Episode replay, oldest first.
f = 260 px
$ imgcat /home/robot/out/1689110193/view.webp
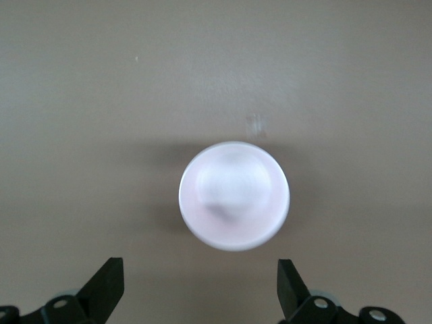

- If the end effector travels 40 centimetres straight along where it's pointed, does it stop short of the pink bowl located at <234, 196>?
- No
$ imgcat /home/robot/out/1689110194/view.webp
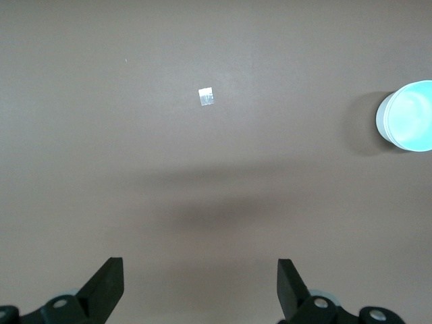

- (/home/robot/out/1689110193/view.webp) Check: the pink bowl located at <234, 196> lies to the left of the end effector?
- No
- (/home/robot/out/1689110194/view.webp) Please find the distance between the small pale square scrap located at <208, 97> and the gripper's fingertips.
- 37.0 centimetres
